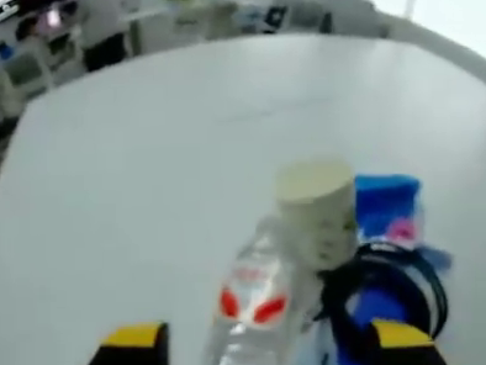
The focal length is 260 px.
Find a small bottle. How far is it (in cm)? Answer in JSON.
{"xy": [249, 333], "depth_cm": 15.4}
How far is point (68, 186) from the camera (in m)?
0.300
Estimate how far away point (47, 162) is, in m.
0.336
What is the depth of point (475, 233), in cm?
28.4
